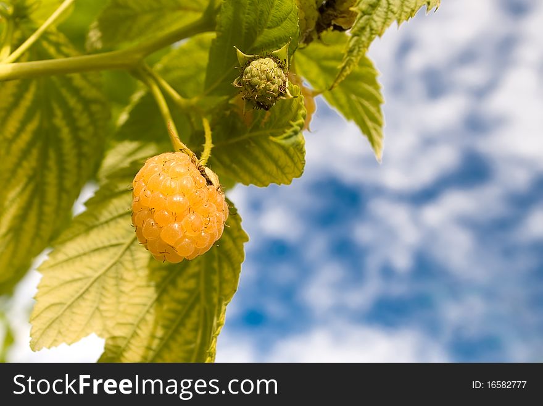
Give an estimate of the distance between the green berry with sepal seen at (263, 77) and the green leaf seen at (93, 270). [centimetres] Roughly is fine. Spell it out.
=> seven centimetres
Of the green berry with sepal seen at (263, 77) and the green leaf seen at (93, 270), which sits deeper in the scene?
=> the green leaf
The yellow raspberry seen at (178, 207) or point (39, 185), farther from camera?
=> point (39, 185)
